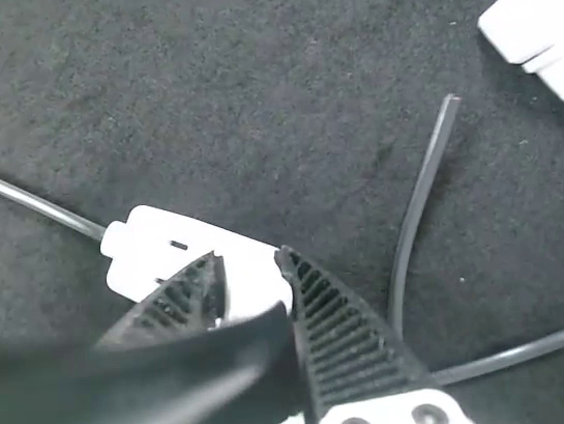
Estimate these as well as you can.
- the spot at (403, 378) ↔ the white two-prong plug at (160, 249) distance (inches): 3.2
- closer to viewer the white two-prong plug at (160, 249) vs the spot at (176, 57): white two-prong plug at (160, 249)
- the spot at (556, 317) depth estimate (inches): 5.8
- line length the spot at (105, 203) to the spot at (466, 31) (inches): 5.4
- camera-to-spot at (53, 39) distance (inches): 6.8
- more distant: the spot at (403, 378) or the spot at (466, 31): spot at (466, 31)
